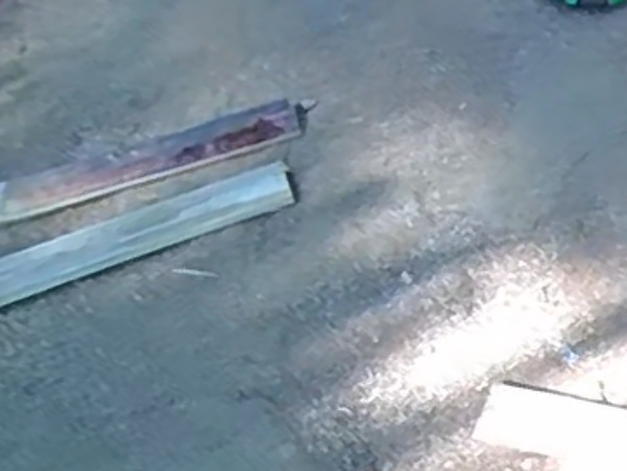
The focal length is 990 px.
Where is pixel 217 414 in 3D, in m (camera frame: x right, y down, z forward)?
(-0.052, 0.098, 0.550)

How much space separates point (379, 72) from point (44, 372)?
0.32 meters

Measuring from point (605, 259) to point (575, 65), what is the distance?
0.17 m

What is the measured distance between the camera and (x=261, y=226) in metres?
0.65

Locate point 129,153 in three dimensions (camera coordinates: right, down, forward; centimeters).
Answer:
(-13.0, -5.8, 73.0)

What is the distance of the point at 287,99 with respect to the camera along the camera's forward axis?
72.8 centimetres

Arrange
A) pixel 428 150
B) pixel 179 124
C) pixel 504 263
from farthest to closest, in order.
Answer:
pixel 179 124, pixel 428 150, pixel 504 263

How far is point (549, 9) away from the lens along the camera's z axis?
2.407ft

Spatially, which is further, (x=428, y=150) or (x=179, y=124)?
(x=179, y=124)

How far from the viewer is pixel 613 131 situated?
2.082 ft

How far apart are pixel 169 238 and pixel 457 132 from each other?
0.20 metres

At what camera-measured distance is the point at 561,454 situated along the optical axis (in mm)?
499

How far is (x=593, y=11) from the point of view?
28.32 inches

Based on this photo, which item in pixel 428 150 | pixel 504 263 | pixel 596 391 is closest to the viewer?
pixel 596 391

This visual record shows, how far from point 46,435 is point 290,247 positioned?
18.0cm

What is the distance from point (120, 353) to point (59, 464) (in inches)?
3.16

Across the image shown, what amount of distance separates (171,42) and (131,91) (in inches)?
2.75

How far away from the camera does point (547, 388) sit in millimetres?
528

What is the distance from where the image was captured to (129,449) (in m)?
0.55

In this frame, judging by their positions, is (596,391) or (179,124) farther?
(179,124)

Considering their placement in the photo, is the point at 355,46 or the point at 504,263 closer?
the point at 504,263

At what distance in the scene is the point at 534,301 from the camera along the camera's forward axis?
571 millimetres

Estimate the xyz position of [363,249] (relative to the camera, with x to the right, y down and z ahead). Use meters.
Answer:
(0.031, 0.009, 0.614)
